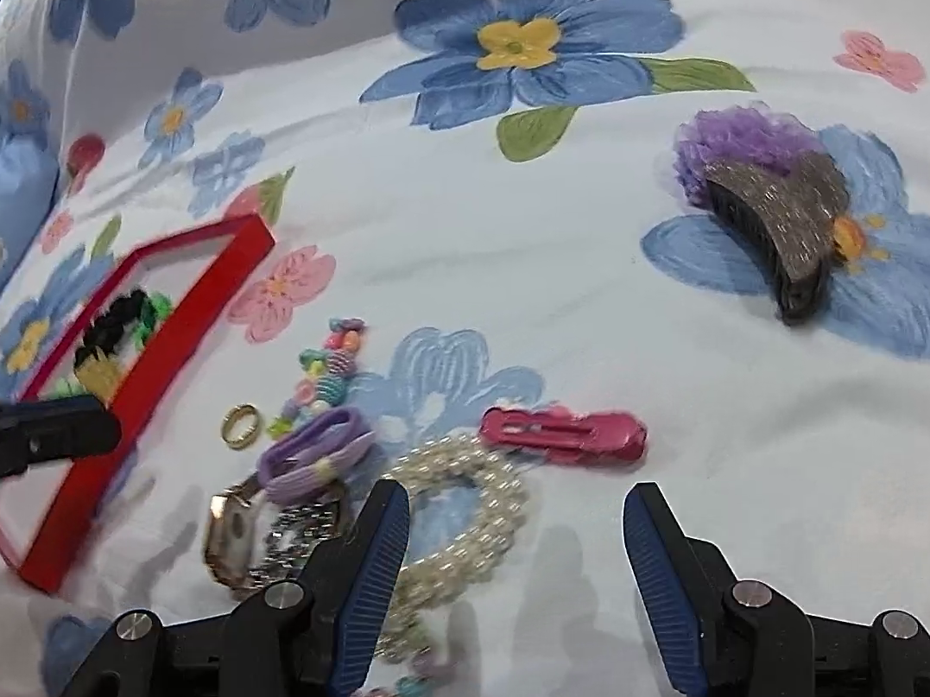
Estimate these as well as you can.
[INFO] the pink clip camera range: 0.177 m
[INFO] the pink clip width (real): 0.018 m
